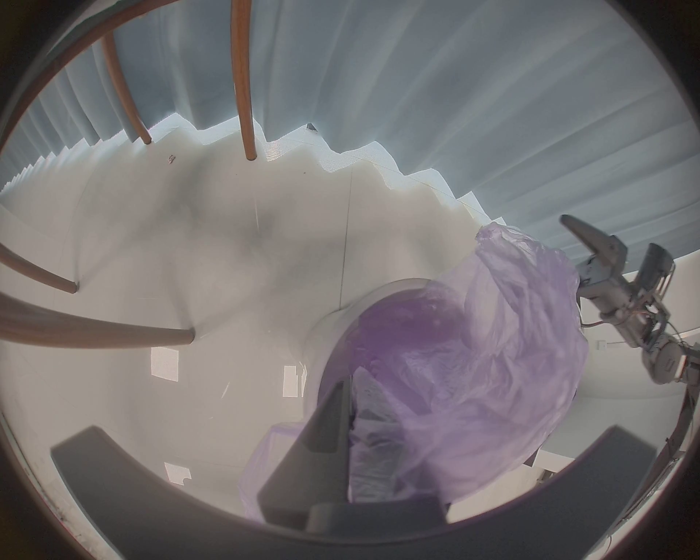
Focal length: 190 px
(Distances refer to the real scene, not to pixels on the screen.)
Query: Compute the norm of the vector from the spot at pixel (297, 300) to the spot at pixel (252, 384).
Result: roughly 18.8 cm
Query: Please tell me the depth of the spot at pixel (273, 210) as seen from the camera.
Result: roughly 38.0 cm
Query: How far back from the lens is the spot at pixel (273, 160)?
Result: roughly 40.0 cm
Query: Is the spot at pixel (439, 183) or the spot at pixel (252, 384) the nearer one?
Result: the spot at pixel (252, 384)
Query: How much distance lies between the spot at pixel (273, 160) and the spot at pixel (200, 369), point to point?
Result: roughly 49.2 cm
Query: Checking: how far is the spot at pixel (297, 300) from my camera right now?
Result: roughly 36.7 cm
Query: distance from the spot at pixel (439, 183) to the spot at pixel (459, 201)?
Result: roughly 11.2 cm
